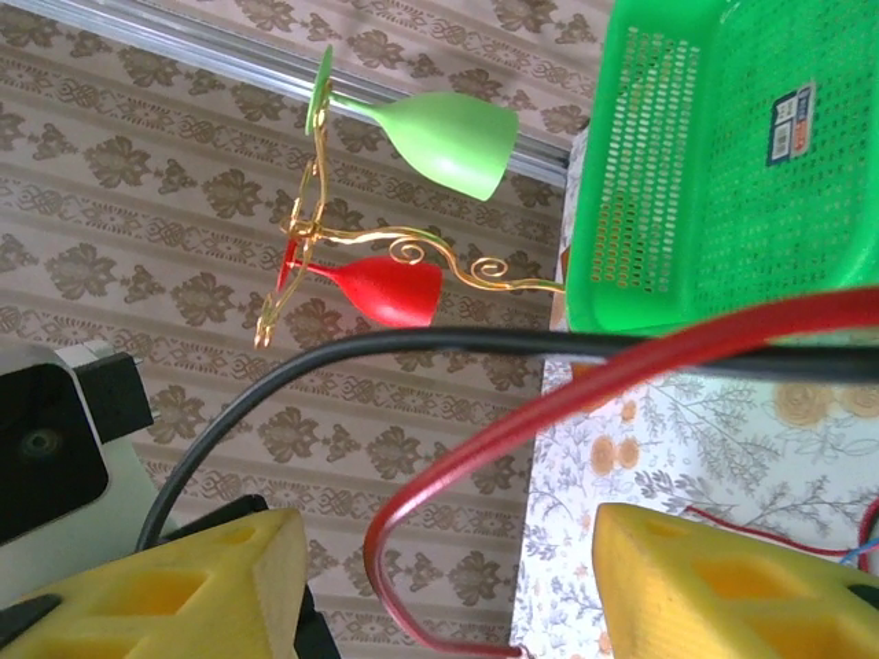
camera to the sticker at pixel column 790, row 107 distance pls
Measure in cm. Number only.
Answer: 39.0
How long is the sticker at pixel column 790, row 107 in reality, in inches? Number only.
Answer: 2.1
